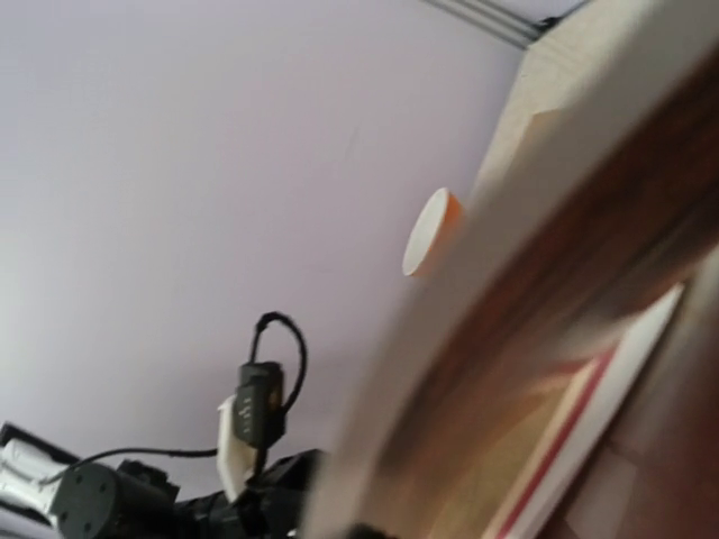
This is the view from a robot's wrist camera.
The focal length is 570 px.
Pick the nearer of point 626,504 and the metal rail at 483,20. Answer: Point 626,504.
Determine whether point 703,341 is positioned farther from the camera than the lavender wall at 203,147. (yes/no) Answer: No.
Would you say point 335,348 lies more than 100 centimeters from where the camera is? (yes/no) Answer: No.
